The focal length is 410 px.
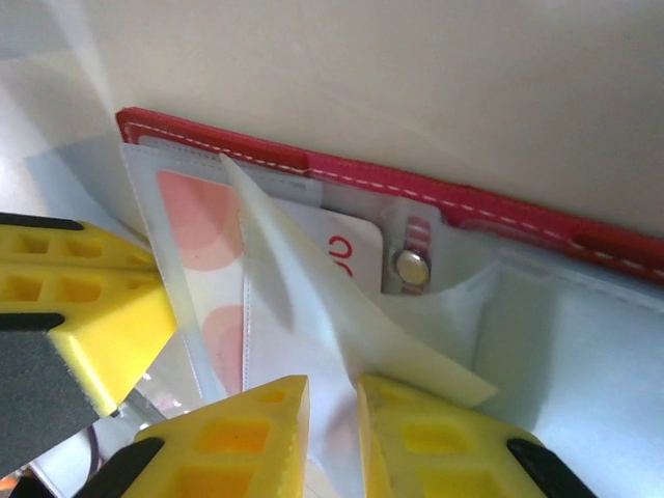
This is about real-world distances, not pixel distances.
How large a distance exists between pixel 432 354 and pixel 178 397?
17.8 centimetres

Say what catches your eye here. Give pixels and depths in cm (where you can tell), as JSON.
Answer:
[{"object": "credit cards", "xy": [192, 208], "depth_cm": 9.8}, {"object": "clear pocket leaf", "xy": [311, 301]}]

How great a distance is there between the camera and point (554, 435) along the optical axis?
6.8 cm

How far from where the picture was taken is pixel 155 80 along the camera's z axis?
9.2cm

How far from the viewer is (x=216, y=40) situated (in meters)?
0.08

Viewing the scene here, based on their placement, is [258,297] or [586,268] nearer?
[586,268]

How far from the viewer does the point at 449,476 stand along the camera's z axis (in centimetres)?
5.8

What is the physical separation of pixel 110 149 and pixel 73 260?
0.04 metres

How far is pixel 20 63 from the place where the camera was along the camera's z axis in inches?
5.12

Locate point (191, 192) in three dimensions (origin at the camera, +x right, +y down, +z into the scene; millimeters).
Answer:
(-33, -13, 96)

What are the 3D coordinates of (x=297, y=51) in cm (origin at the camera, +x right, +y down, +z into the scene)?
(-0.5, -3.2, 6.6)

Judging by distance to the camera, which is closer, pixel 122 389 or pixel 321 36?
pixel 321 36

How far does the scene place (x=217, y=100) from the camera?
83 mm

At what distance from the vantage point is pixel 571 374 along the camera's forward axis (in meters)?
0.06

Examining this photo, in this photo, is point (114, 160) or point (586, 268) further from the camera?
point (114, 160)

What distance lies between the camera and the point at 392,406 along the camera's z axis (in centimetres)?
7.4

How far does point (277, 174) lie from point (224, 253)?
0.098 ft

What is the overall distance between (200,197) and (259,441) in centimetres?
5.5
